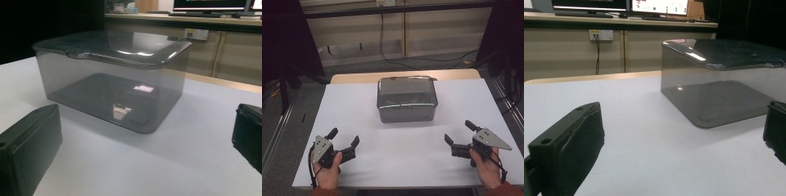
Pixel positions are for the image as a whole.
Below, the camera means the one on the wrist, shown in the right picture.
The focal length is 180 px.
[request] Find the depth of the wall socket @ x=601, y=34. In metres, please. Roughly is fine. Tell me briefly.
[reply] About 1.35 m.
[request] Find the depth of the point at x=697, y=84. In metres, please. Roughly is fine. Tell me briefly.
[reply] About 0.25 m.
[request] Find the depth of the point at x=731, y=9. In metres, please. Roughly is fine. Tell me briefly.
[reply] About 1.31 m.
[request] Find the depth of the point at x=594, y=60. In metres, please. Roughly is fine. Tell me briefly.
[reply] About 1.43 m.
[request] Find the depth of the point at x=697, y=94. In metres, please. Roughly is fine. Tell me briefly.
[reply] About 0.25 m.
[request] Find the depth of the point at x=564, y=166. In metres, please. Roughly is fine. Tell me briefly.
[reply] About 0.06 m.
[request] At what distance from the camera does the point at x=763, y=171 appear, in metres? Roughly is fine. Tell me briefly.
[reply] 0.20 m from the camera.
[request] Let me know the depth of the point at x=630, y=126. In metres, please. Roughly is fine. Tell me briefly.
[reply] It's about 0.26 m away.
